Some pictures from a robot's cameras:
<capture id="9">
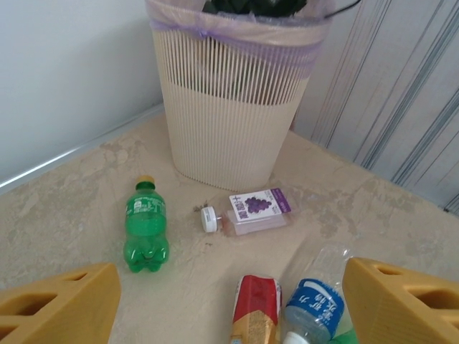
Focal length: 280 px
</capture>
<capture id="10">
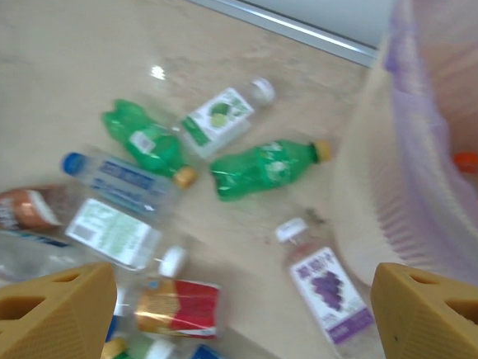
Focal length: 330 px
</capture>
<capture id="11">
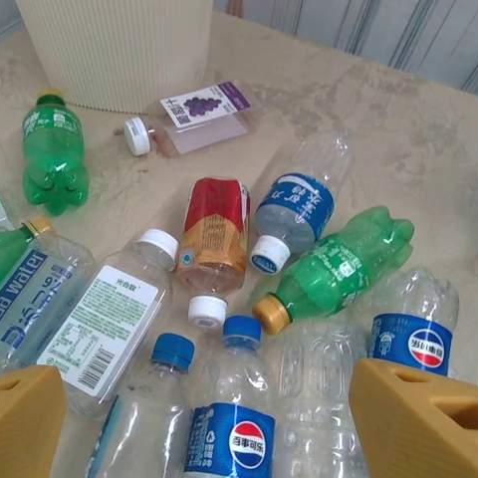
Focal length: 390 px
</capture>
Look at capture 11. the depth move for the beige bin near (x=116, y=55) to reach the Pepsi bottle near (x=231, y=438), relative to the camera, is closer
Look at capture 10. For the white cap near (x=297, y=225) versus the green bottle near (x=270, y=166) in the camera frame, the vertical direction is down.
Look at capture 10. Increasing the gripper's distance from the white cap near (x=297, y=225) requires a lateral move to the left.
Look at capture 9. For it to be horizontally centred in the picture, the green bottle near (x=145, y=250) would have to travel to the right.
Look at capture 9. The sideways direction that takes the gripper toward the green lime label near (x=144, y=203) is left.
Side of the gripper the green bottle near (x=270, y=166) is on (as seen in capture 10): right
